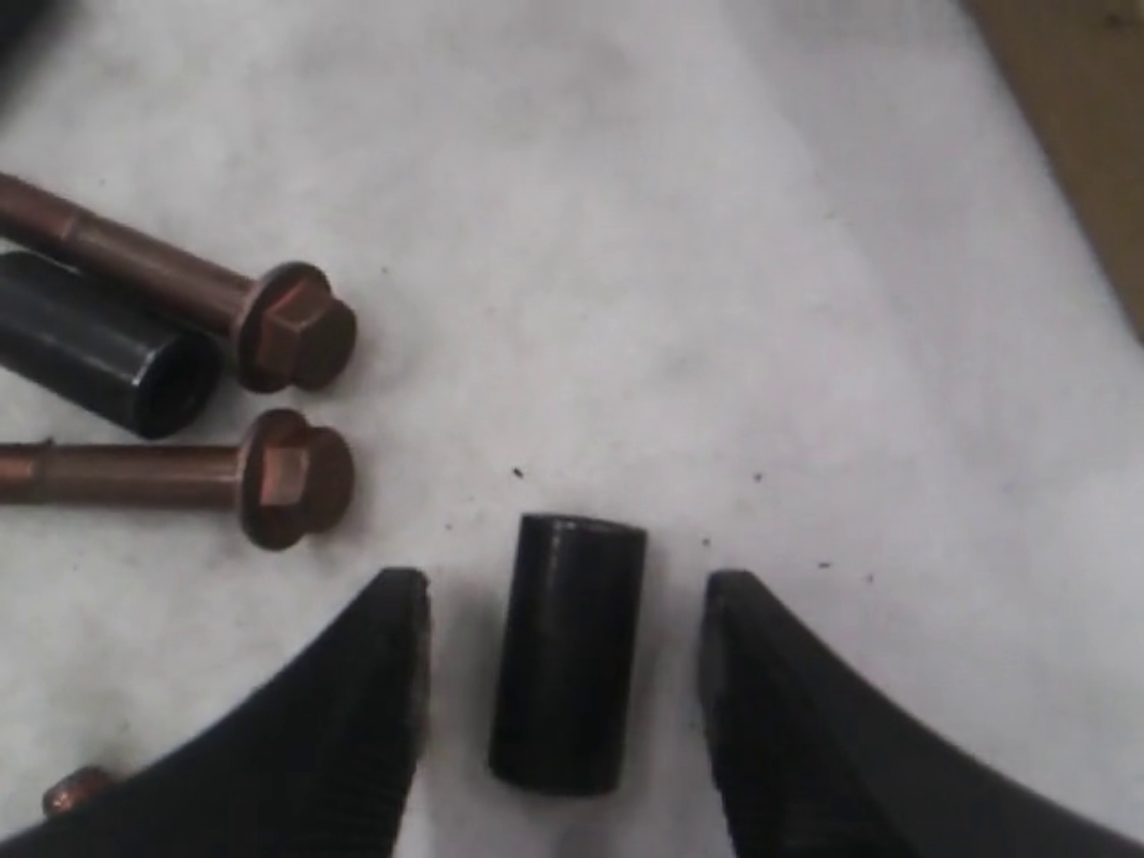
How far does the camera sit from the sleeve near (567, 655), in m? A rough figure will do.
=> That's 0.12 m.
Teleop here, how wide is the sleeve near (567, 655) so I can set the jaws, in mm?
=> It's about 18 mm across.
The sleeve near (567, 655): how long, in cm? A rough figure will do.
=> Maybe 4 cm.
